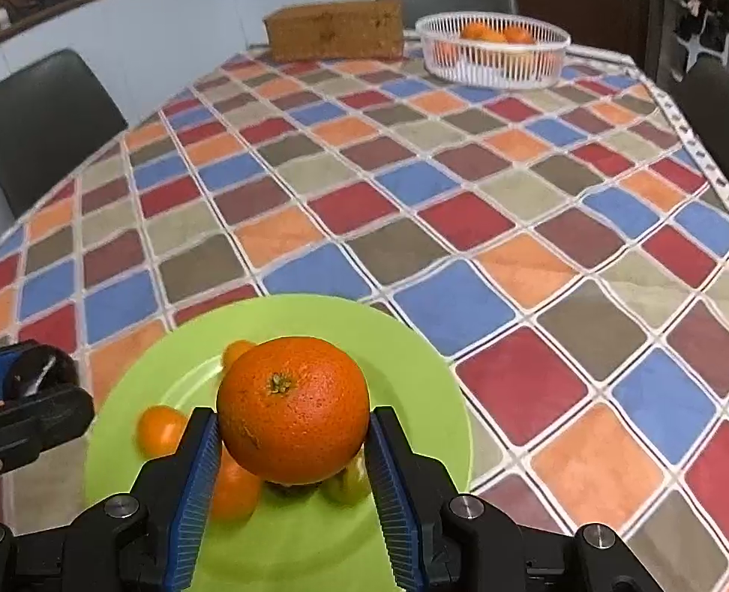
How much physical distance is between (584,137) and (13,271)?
69.8cm

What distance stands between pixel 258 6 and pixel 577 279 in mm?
1887

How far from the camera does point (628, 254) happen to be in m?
0.357

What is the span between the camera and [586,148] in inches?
19.36

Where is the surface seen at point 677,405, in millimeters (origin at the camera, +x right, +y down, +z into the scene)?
(213, 71, 252)

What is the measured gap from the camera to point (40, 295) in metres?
0.369

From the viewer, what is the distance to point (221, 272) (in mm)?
370

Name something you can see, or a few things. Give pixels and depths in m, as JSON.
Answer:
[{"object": "large orange", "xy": [294, 408], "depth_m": 0.109}]

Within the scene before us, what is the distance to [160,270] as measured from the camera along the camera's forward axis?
0.379m

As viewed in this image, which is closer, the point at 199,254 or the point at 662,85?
the point at 199,254

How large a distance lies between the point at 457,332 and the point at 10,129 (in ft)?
3.398

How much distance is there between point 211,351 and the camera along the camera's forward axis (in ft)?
0.954

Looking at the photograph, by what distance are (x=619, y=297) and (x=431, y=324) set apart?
15.5 cm

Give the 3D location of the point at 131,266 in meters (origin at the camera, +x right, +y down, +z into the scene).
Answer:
(-0.213, -0.028, 0.386)

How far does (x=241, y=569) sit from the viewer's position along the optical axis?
196 mm

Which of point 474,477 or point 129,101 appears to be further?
point 129,101

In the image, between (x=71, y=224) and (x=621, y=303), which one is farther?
(x=71, y=224)

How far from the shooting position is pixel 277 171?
0.488 meters
